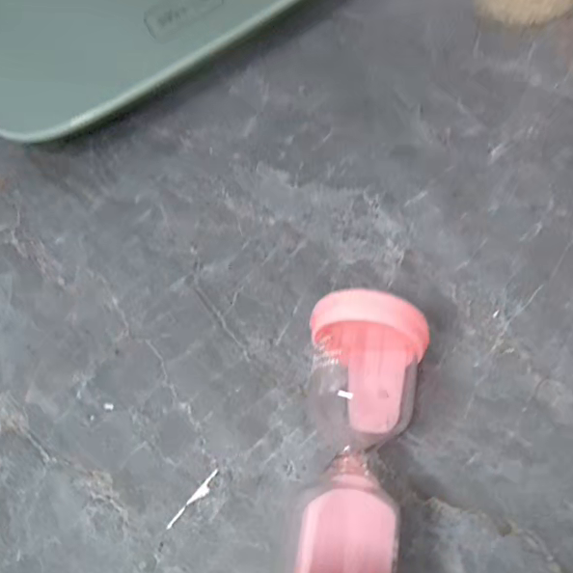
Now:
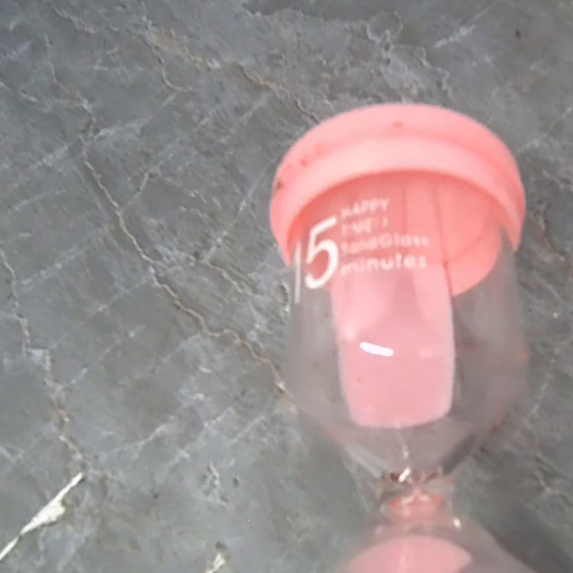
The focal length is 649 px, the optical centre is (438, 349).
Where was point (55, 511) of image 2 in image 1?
[204, 491]
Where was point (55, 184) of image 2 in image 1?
[179, 302]
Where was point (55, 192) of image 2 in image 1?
[180, 307]
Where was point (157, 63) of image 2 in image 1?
[235, 221]
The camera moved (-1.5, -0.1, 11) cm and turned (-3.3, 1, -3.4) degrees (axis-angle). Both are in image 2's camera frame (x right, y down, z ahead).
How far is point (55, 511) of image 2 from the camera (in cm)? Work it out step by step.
Match in image 1: (204, 491)
Lens distortion: small, but non-square pixels can throw off triangulation
Depth ≈ 13.6 cm
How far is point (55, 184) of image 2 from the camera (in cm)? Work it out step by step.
Match in image 1: (179, 302)
Lens distortion: small, but non-square pixels can throw off triangulation
Depth ≈ 17.5 cm
